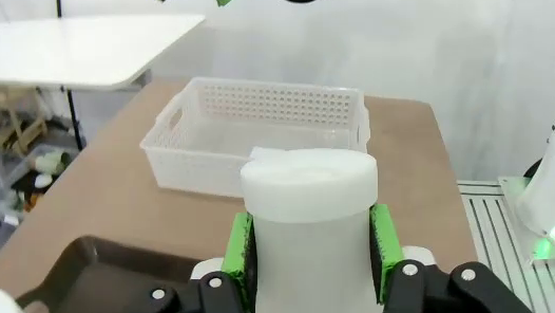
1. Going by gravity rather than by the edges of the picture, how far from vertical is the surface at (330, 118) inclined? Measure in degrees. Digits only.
2
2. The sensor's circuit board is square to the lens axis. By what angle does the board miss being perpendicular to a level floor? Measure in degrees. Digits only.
37
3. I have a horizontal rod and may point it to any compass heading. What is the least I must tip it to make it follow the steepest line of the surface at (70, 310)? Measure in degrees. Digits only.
1
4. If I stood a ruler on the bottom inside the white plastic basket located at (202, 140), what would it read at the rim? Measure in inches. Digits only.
2.9
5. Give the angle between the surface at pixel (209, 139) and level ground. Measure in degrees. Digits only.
1
